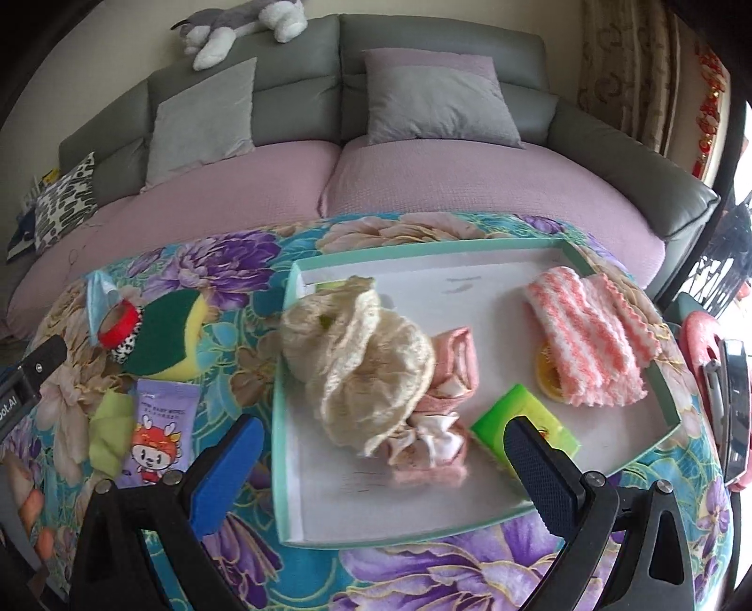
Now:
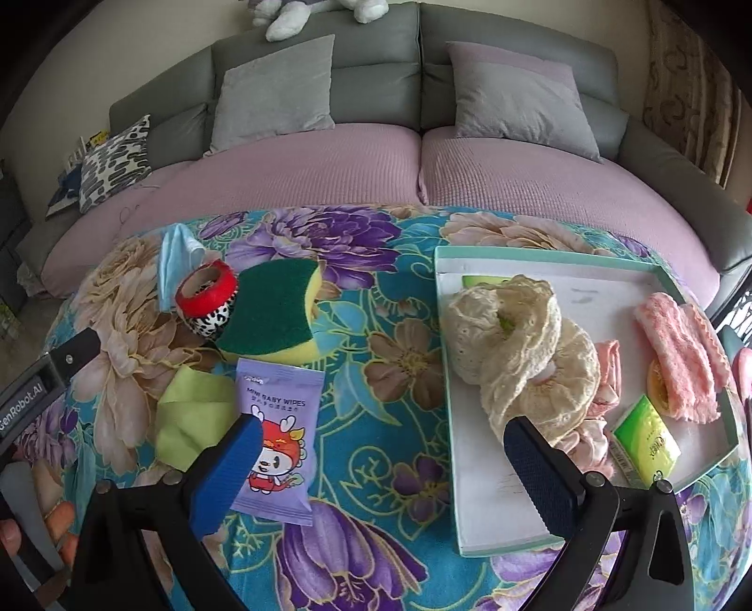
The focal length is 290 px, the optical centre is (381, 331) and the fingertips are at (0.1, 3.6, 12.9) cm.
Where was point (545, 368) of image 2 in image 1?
[360, 365]
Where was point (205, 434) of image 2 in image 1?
[119, 442]
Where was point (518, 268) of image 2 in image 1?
[384, 267]
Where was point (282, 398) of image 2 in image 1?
[168, 408]
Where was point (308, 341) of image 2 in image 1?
[183, 360]
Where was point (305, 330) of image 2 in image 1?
[182, 351]
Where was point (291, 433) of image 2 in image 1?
[171, 436]
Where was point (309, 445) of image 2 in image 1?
[186, 446]
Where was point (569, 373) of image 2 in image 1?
[392, 368]
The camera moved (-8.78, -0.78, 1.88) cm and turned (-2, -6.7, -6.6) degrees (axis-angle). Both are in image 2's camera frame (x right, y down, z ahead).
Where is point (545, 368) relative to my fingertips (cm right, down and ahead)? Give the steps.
In image 1: (360, 365)
Lens distortion: too large to triangulate
Estimated depth ≈ 15.2 cm
Right of the camera ≈ 9.8 cm
Down from the camera ≈ 2.2 cm
From the fingertips = (right, down, depth) - fingertips = (9.8, 2.2, 15.2) - (0.1, 3.6, 12.9) = (9.7, -1.4, 2.3) cm
Between the fingers? no
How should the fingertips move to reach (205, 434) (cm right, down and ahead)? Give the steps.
In image 1: (119, 442)
Lens distortion: too large to triangulate
Estimated depth ≈ 15.6 cm
Right of the camera ≈ -11.6 cm
Down from the camera ≈ 6.7 cm
From the fingertips = (right, down, depth) - fingertips = (-11.6, 6.7, 15.6) - (0.1, 3.6, 12.9) = (-11.7, 3.1, 2.7) cm
Between the fingers? no
